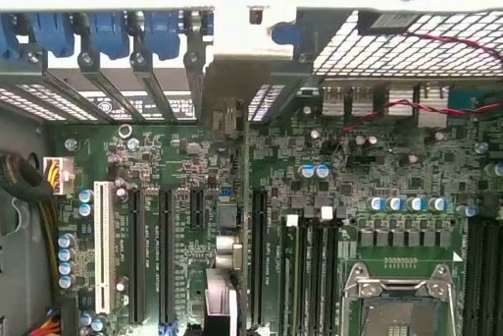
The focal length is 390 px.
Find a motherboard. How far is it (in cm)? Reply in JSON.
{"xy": [363, 214], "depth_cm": 25.6}
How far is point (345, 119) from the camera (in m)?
0.250
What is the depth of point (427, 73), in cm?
20.7
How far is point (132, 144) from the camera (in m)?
0.256
